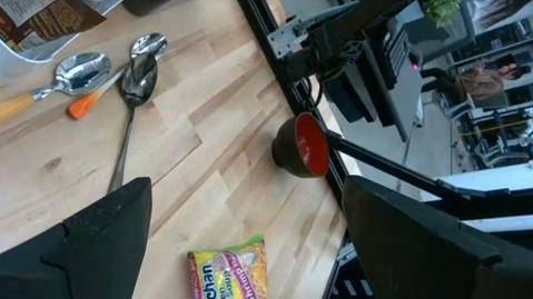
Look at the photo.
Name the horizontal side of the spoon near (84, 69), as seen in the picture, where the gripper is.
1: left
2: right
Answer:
2: right
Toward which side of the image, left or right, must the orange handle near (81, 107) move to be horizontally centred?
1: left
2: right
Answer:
2: right
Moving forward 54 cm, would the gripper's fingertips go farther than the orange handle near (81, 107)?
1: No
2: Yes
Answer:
2: Yes
